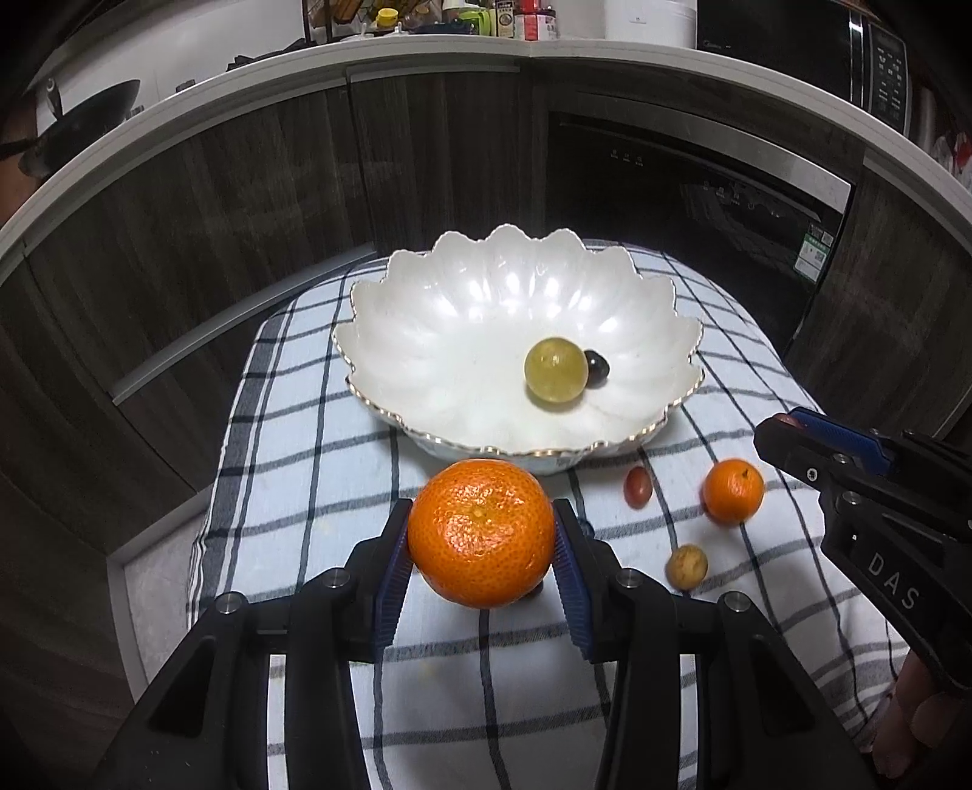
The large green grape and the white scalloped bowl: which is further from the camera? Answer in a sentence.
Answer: Comparing the large green grape with the white scalloped bowl, the object at greater depth is the white scalloped bowl.
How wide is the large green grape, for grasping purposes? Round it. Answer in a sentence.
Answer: The large green grape is roughly 0.05 meters across.
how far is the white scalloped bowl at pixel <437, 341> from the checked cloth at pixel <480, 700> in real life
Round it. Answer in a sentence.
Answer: Between the checked cloth at pixel <480, 700> and the white scalloped bowl at pixel <437, 341>, the distance is 0.29 meters.
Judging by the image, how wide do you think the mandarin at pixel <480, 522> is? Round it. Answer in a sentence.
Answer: The mandarin at pixel <480, 522> is roughly 0.04 meters across.
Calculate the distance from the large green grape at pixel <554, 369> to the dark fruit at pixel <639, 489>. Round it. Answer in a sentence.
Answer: The segment joining the large green grape at pixel <554, 369> and the dark fruit at pixel <639, 489> has a length of 0.10 meters.
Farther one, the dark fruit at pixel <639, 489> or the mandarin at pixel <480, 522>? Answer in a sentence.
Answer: Between the mandarin at pixel <480, 522> and the dark fruit at pixel <639, 489>, the one that lies farther from the camera is the dark fruit.
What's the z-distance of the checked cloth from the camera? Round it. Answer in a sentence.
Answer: Seen from the camera, the checked cloth lies at a depth of 0.16 meters.
